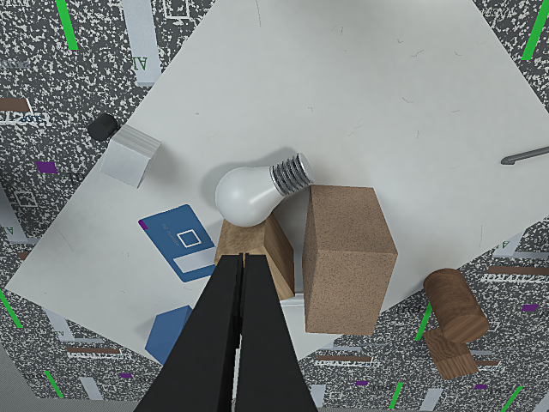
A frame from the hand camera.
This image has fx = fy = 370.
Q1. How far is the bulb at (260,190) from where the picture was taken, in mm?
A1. about 269 mm

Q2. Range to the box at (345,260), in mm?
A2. about 244 mm

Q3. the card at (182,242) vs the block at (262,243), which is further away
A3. the card

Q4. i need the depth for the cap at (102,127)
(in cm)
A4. about 26.6 cm

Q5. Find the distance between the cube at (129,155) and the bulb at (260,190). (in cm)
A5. about 9.8 cm

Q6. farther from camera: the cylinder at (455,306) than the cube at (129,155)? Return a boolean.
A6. true

